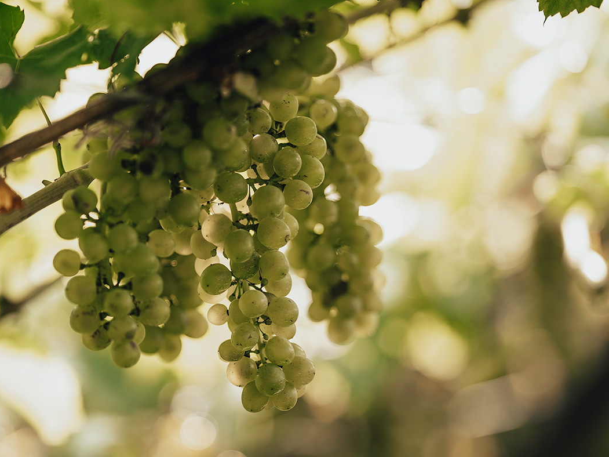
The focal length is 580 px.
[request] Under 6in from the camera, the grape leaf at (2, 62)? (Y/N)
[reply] N
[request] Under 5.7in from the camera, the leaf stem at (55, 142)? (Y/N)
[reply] N
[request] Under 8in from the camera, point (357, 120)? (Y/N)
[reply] N
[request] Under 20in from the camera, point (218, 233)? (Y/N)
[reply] Y
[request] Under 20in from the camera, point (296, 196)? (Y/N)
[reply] Y
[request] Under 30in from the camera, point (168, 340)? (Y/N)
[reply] Y
